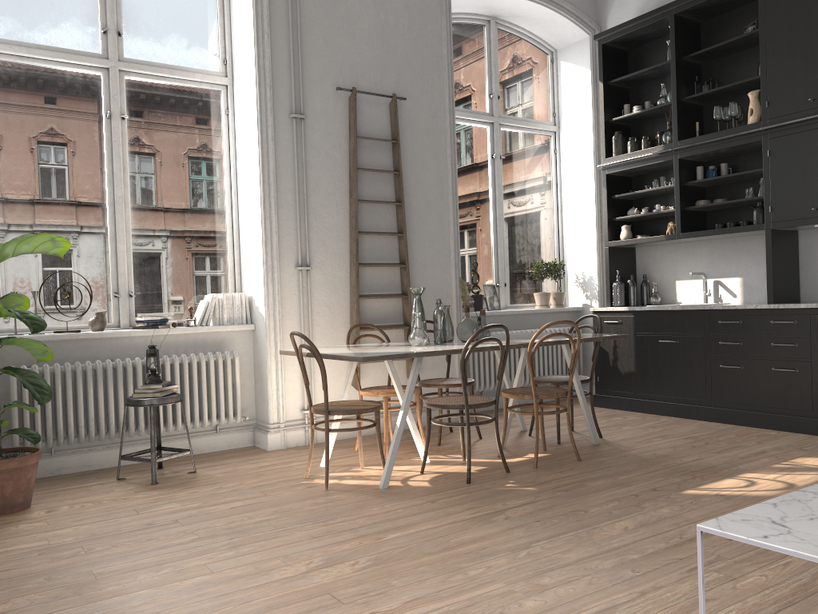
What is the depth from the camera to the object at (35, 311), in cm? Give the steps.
Opposite edges: (39, 290), (38, 332)
True span across the view ≈ 27.9 cm
Span in the image = sqrt((39 - 38)^2 + (332 - 290)^2) = 42 px
Focal length ≈ 710 px
Depth = focal length * true span / span in the image = 710 * 27.9 / 42 = 471.6 cm
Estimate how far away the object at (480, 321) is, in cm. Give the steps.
Opposite edges: (480, 305), (473, 340)
True span across the view ≈ 25.1 cm
Span in the image = sqrt((480 - 473)^2 + (340 - 305)^2) = 36 px
Depth = focal length * true span / span in the image = 710 * 25.1 / 36 = 495.0 cm
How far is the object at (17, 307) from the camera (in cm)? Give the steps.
Opposite edges: (7, 294), (17, 334)
True span across the view ≈ 27.2 cm
Span in the image = sqrt((17 - 7)^2 + (334 - 294)^2) = 41 px
Depth = focal length * true span / span in the image = 710 * 27.2 / 41 = 471.0 cm
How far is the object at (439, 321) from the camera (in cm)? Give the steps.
Opposite edges: (438, 298), (440, 344)
True span across the view ≈ 31.1 cm
Span in the image = sqrt((440 - 438)^2 + (344 - 298)^2) = 46 px
Depth = focal length * true span / span in the image = 710 * 31.1 / 46 = 480.0 cm
